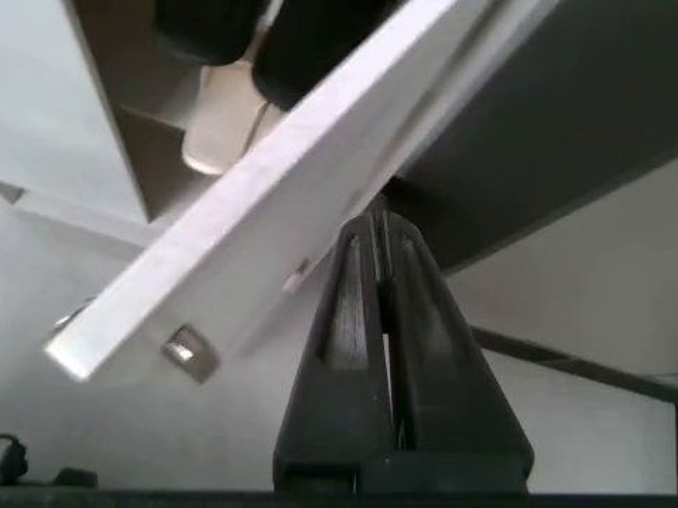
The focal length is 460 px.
### Depth reading at the point at <649, 143>? Reply in plain English.
Maybe 36.7cm.

### Estimate how far the point at <649, 143> lies from the point at <500, 347> in the physical scene. Reply in plain English.
Around 77.6cm.

### How far is the point at <500, 347> from where the picture was taken? Reply in plain English.
Maybe 106.8cm.

### Please report the distance between the lens and the point at <567, 61>. Reply in plain English.
I'd estimate 51.0cm.

